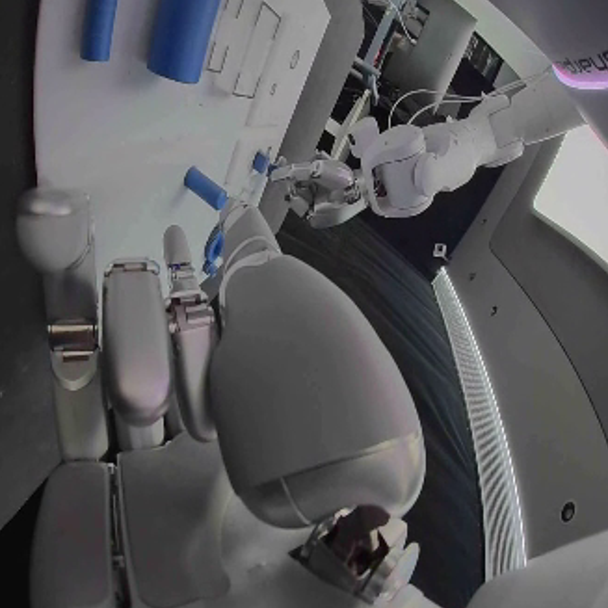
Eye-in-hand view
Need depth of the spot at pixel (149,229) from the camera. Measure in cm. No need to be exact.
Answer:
About 17 centimeters.
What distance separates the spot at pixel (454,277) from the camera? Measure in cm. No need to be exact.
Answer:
271 centimeters.
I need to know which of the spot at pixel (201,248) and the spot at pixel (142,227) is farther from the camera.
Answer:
The spot at pixel (201,248) is the farther one.
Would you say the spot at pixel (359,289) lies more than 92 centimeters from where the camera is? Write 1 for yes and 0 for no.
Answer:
1
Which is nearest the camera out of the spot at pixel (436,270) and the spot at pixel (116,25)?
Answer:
The spot at pixel (116,25).
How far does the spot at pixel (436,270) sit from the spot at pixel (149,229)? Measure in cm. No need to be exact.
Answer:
About 352 centimeters.
